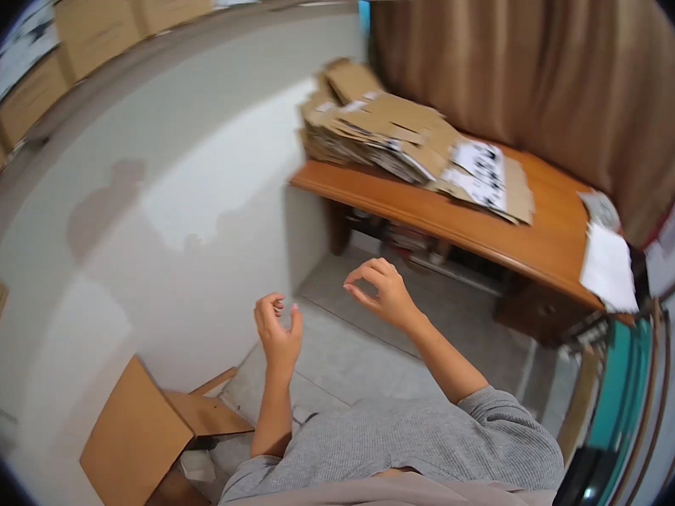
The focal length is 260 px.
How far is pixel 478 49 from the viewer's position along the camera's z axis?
28.75 inches

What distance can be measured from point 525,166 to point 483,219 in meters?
0.465

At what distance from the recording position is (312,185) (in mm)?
1045

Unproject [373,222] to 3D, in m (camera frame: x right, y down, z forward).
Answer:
(0.215, -0.184, 1.528)

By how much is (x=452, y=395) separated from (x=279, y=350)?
301mm

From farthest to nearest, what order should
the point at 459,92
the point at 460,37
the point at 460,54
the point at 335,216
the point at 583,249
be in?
the point at 335,216 → the point at 459,92 → the point at 460,54 → the point at 460,37 → the point at 583,249

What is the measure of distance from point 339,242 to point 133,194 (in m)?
1.226

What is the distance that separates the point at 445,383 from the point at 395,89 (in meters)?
1.358

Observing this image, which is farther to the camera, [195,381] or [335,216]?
[335,216]

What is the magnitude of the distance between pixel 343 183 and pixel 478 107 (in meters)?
0.777

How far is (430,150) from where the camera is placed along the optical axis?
924mm

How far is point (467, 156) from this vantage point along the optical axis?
957 mm

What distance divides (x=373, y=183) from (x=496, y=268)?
801 mm

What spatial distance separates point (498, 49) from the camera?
0.669m

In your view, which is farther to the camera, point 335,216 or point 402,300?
point 335,216

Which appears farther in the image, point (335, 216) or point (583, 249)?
point (335, 216)

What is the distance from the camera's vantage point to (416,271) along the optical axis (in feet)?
5.144

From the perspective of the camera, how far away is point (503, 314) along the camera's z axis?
122.5 cm

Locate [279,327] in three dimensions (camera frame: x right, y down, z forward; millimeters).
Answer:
(-86, 110, 369)

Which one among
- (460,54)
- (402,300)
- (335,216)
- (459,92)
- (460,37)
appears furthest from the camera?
(335,216)

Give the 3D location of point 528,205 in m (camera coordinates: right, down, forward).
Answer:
(0.727, -0.180, 0.780)

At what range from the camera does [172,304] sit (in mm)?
779

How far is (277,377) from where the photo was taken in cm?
35.8
